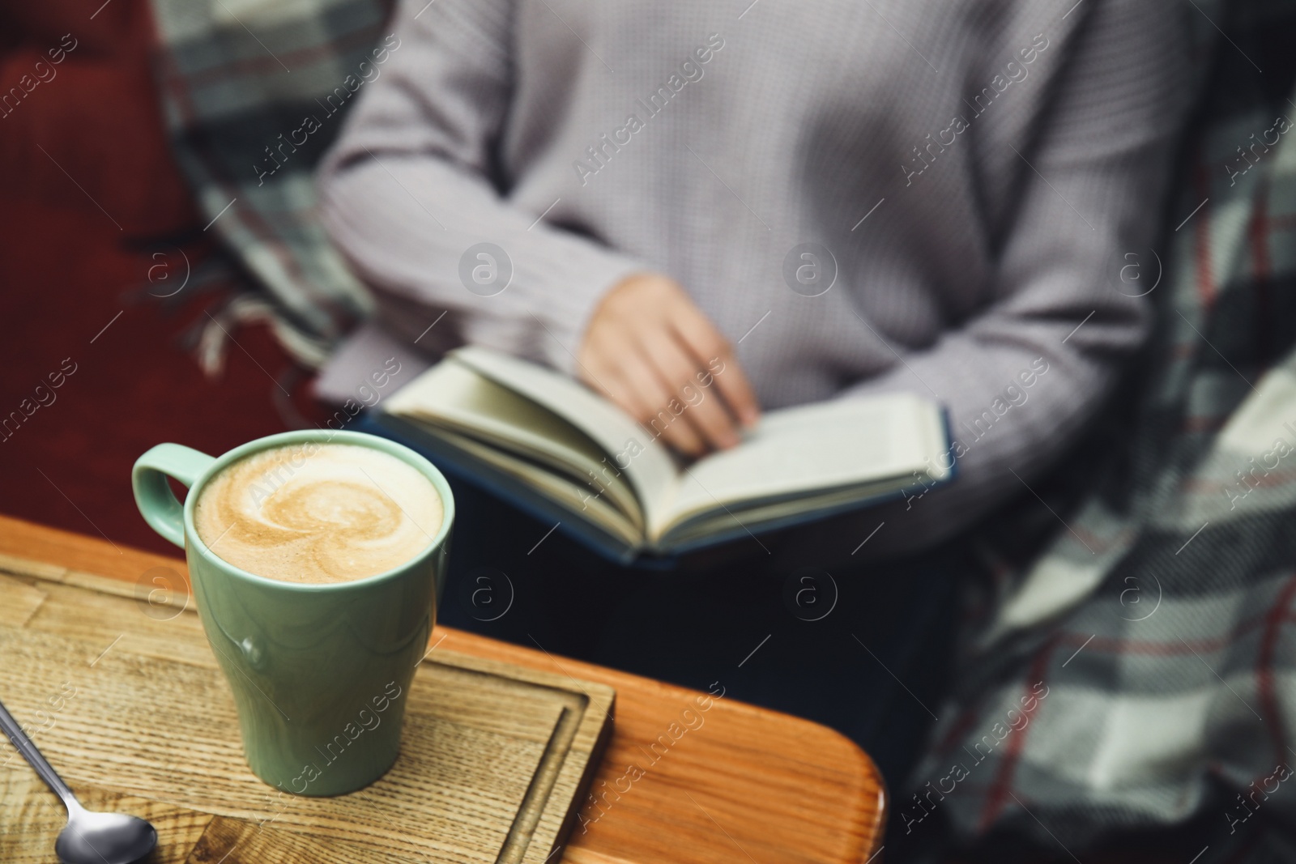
Input: For my lab report, what is the width of the green ceramic mug? No need to be exact.
Output: Approx. 79 mm.
Input: Find the depth of the green ceramic mug. No need to be exact.
Output: Approx. 469 mm.
Input: Report the depth value at the open book. No need to be exact.
Output: Approx. 688 mm.
Input: What's the physical length of the green ceramic mug? No need to be exact.
Output: Approx. 121 mm.
Input: How long is the open book? No need to be exact.
Output: Approx. 256 mm.
